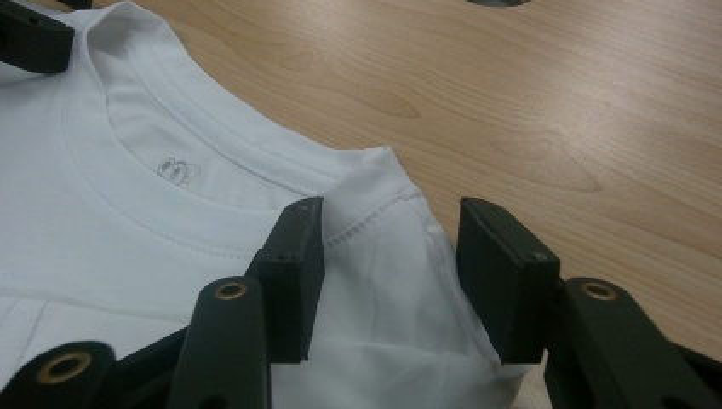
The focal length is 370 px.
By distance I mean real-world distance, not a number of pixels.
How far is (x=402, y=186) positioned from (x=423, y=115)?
0.181ft

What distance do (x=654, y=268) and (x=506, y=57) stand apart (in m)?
0.099

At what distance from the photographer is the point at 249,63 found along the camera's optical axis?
0.158 metres

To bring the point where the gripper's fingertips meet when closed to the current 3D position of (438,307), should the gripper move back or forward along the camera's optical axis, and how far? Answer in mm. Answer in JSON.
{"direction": "back", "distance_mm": 29}

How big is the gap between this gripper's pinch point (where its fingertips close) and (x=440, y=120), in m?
0.052

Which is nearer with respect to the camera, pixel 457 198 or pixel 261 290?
pixel 261 290

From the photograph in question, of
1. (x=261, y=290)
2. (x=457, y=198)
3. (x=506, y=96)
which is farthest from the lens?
(x=506, y=96)

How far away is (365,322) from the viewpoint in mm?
85

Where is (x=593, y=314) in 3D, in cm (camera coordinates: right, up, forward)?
(3.7, -1.8, 5.9)

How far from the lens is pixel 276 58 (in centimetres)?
15.9

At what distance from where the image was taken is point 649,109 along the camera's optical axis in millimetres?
143

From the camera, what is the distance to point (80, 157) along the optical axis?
132 millimetres

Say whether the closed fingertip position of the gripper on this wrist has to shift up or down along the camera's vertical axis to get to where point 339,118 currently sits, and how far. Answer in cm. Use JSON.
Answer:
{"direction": "up", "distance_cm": 3.9}

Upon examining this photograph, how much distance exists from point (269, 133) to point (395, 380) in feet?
0.315

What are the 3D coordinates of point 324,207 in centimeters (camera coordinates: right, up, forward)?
(-0.9, -0.1, 9.6)

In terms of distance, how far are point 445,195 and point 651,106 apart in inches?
3.72

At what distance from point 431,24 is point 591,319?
0.152 metres

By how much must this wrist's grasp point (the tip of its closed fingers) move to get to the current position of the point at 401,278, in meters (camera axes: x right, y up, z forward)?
(0.001, -0.011, -0.027)

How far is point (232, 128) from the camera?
13.9 centimetres

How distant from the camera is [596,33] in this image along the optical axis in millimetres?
167

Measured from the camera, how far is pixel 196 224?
0.118m

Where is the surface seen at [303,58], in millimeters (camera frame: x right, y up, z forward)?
(-24, 63, 159)

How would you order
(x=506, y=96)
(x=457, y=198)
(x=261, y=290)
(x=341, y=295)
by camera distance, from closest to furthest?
(x=261, y=290) → (x=341, y=295) → (x=457, y=198) → (x=506, y=96)

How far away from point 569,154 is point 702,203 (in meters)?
0.043

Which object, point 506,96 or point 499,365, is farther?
point 506,96

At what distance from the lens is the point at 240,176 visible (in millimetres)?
127
